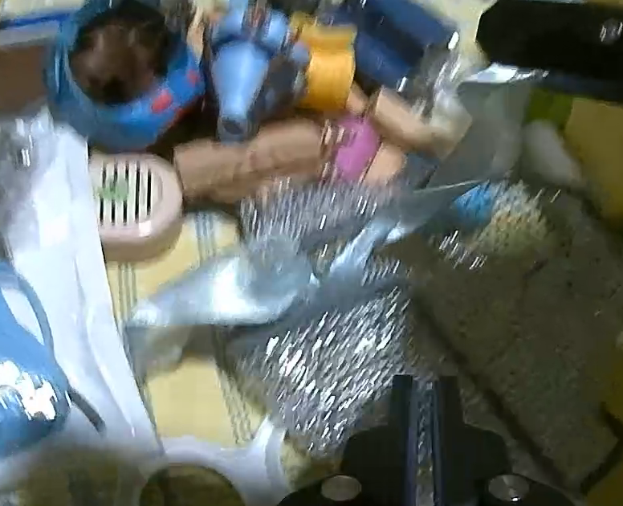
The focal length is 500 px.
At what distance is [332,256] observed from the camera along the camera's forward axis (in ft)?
0.49

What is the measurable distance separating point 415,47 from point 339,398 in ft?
0.49

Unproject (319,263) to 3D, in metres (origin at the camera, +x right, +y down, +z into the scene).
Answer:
(0.002, 0.003, 0.149)

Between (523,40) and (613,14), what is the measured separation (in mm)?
23

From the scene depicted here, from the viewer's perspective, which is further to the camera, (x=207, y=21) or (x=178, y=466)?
(x=207, y=21)

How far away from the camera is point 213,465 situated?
13.2cm

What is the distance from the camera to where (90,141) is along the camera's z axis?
0.15m

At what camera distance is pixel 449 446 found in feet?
0.30

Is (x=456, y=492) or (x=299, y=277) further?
(x=299, y=277)

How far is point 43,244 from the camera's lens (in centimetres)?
13.6

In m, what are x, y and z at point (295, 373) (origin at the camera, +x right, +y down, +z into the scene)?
(-0.005, 0.034, 0.139)

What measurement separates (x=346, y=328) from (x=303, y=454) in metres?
0.04

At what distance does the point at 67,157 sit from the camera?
151 millimetres

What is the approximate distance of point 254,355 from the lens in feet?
0.46

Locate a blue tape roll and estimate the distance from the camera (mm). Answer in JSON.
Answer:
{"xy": [126, 68], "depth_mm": 153}

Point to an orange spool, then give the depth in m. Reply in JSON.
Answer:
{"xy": [327, 68], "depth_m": 0.182}

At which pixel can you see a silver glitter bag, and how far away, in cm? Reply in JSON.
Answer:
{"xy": [331, 357], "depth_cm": 14.1}

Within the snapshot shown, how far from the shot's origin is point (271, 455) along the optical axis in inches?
5.47

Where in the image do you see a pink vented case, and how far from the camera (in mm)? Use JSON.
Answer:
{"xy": [138, 205], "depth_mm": 154}

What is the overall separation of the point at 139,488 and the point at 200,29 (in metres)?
0.18

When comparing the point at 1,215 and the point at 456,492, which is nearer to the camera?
the point at 456,492
